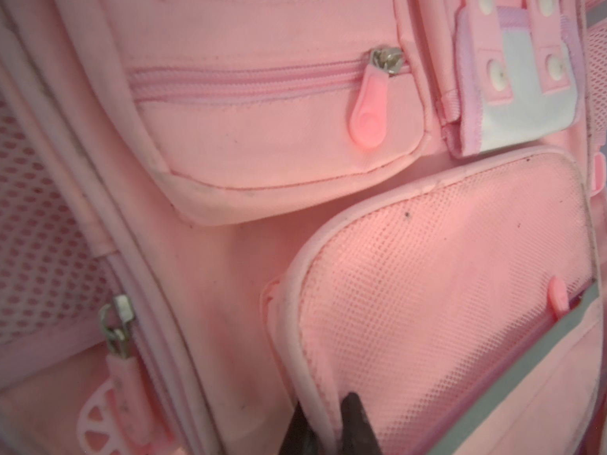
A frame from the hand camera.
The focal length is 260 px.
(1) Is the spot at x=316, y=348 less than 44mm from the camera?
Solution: no
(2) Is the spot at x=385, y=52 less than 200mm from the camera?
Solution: yes
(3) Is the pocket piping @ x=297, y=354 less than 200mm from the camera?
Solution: yes
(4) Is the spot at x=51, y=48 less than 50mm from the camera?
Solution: no
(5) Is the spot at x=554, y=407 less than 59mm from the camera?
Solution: no
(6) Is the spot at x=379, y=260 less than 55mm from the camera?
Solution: no
